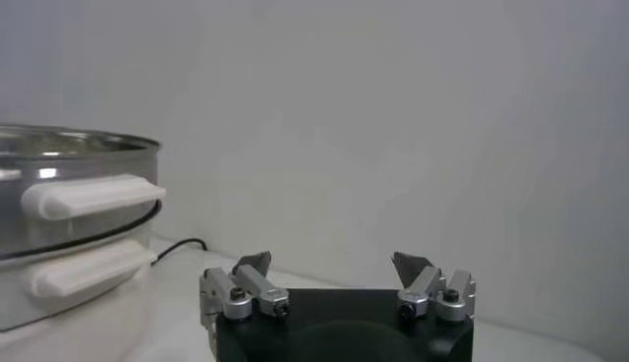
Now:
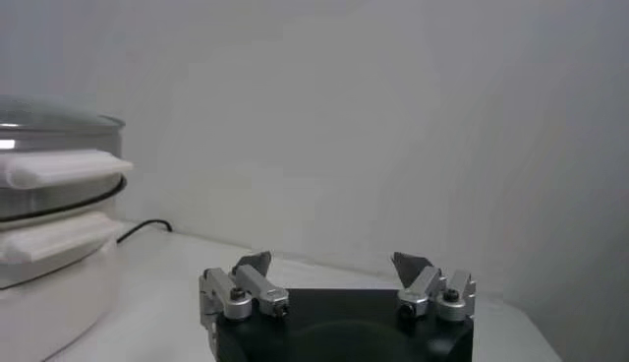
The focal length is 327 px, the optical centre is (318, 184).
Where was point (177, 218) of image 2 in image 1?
[212, 236]
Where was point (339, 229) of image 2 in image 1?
[380, 254]
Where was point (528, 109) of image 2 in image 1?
[600, 123]
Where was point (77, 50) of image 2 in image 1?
[122, 73]
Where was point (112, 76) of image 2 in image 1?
[154, 96]
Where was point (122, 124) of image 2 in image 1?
[159, 146]
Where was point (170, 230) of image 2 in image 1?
[205, 249]
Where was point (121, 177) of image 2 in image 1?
[156, 201]
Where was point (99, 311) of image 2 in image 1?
[132, 340]
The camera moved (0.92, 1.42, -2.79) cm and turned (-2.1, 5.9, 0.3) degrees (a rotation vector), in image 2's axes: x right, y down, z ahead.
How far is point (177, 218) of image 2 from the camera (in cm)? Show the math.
Same point in image 1: (212, 236)
Lens distortion: small
Corrected for the turn = (212, 236) rotated by (2.1, -5.9, -0.3) degrees = (174, 226)
Parallax in y = 226 - 218 = 8 px, too small to triangulate
Depth ≈ 63.1 cm
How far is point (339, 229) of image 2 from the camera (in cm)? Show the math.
Same point in image 1: (380, 254)
Lens distortion: small
Corrected for the turn = (380, 254) rotated by (2.1, -5.9, -0.3) degrees = (346, 240)
Parallax in y = 240 - 229 = 11 px
Pixels from centre = 240 - 184 = 56 px
Depth = (focal length × move down - pixels from centre × move ahead) / parallax = (327 × 1.42 - 56 × (-2.79)) / 11 = (464.34 - (-156.24)) / 11 = 620.58 / 11 = 56.4 cm
